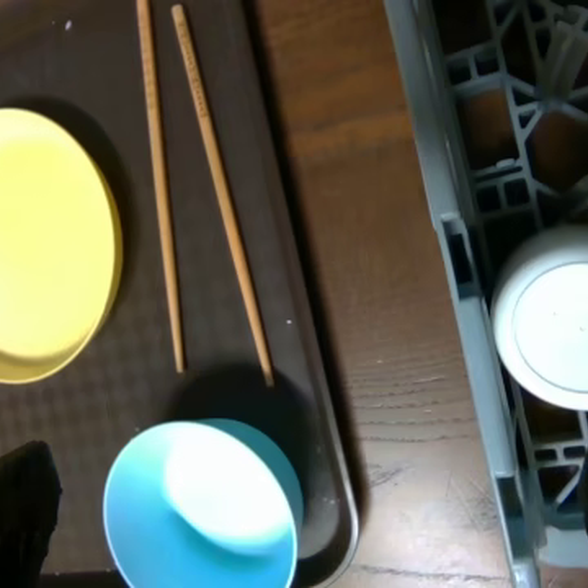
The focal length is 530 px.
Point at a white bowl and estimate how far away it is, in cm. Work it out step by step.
Position in the image: (587, 319)
Edge pixels: (587, 227), (587, 409)
Span in pixels = 409 − 227 = 182 px
Physical span ≈ 6.1 cm
Depth = focal length × physical span / span in pixels = 530 × 6.1 / 182 = 17.8 cm
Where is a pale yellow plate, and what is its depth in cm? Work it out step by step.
Position in the image: (13, 229)
Edge pixels: (13, 110), (13, 383)
Span in pixels = 383 − 110 = 273 px
Physical span ≈ 18.5 cm
Depth = focal length × physical span / span in pixels = 530 × 18.5 / 273 = 35.9 cm
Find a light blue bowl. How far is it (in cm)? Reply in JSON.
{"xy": [170, 549], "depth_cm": 33.2}
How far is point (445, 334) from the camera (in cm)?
28.7
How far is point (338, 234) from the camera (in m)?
0.303
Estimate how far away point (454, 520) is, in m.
0.290
